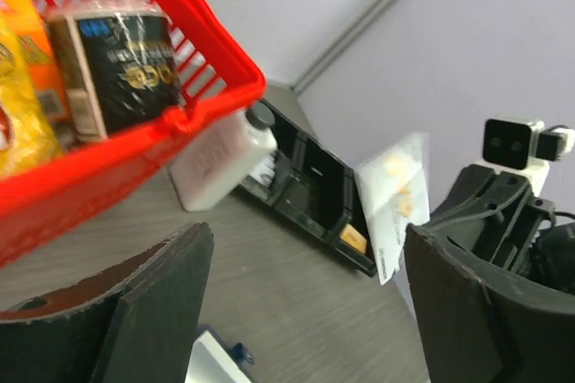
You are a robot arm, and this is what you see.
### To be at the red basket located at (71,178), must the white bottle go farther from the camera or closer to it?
closer

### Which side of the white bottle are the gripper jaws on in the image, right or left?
right

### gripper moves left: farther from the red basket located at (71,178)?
No

